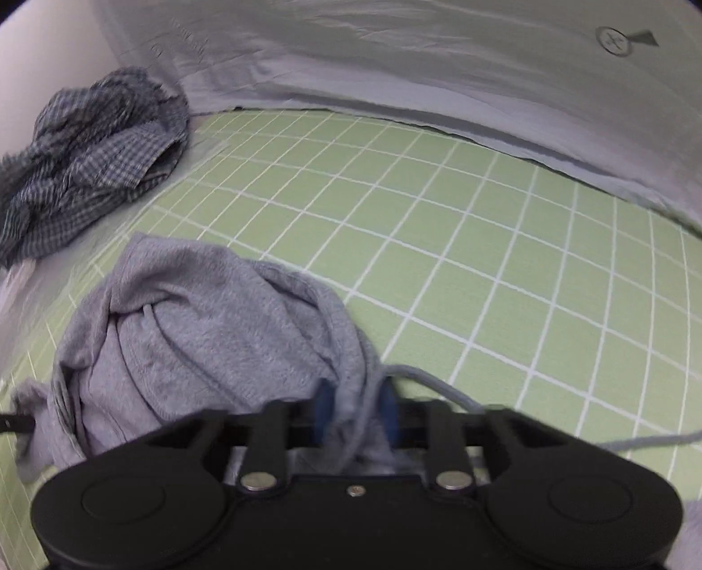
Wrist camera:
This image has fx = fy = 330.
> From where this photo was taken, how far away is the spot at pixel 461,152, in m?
~0.272 m
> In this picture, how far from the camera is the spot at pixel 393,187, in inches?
~10.1 in
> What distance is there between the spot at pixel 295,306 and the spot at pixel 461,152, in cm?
~20.7 cm
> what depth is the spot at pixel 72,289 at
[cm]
~28.2 cm
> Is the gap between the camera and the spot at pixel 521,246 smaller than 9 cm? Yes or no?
no
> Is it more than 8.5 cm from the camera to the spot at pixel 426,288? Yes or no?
yes
